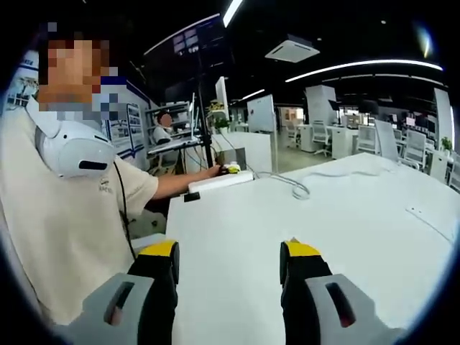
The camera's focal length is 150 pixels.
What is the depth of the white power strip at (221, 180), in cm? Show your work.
True size ~ 23.2 cm
Endpoints: (189, 188), (252, 174)
Size in the image = sqrt((252 - 189)**2 + (188 - 174)**2) = 65 px
Distance = focal length * true size / size in the image = 150 * 23.2 / 65 = 53.5 cm
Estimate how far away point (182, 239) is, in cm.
27.0
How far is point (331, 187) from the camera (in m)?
0.392
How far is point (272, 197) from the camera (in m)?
0.400
